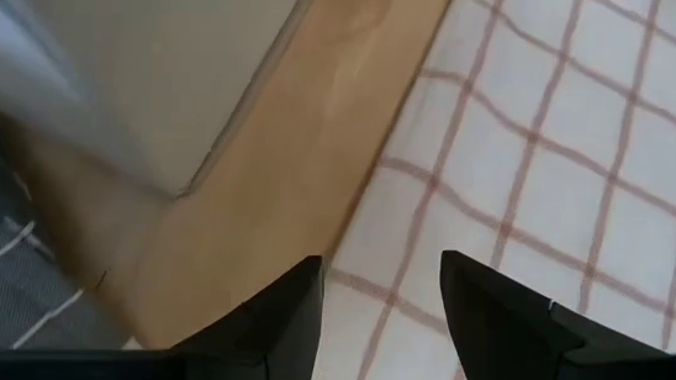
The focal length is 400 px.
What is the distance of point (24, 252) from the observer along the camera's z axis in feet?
0.50

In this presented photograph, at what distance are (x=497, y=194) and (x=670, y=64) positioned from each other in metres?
0.17

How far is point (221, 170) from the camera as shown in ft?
0.67

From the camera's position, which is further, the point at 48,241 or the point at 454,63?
the point at 454,63

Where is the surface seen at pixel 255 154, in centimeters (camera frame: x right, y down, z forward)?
(-4.2, -1.8, 21.0)

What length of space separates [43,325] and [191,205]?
0.245 feet

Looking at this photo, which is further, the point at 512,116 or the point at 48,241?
the point at 512,116

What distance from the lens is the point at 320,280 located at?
9.0 centimetres

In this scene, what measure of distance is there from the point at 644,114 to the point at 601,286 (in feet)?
0.41

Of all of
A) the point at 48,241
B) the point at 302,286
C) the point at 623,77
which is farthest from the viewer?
the point at 623,77

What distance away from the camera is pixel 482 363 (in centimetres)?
7.9

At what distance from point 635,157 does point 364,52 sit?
18.6 cm

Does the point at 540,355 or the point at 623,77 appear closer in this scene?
the point at 540,355

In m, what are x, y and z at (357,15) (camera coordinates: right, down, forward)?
(0.012, -0.104, 0.240)

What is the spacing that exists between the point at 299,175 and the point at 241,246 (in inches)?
1.82

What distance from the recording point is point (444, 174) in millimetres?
224

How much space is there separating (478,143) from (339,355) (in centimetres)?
14.1

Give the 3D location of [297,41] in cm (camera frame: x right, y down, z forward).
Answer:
(-2.3, -8.4, 22.9)

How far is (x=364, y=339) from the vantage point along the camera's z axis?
0.20m

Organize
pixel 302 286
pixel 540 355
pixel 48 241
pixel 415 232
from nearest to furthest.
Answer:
pixel 540 355
pixel 302 286
pixel 48 241
pixel 415 232

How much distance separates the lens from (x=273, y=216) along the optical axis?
204mm

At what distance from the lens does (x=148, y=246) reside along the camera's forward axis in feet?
0.63

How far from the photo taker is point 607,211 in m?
0.23
